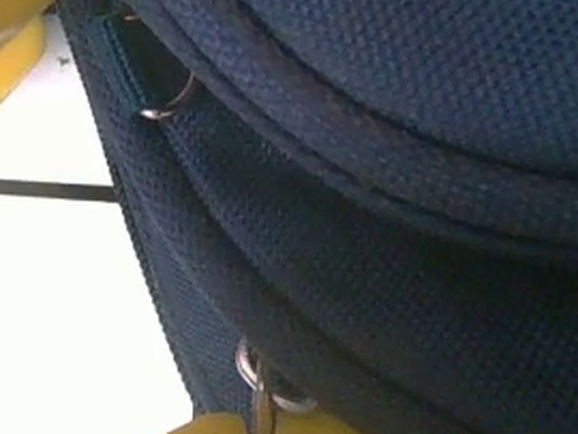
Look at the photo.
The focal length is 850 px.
Input: Would the spot at pixel x=101, y=281 be more than 8.8 centimeters from the camera in this shot?
Output: yes
Input: what depth is the spot at pixel x=73, y=279 at
[cm]
Output: 19.9 centimeters
Input: depth of the spot at pixel x=63, y=336
[cm]
Output: 20.0 centimeters
Input: What is the direct line distance between the spot at pixel x=168, y=403 and the spot at pixel x=63, y=336, in cm?
Output: 3.0 centimeters
Input: distance from camera to the spot at pixel x=78, y=274, in cm?
Output: 19.9 centimeters
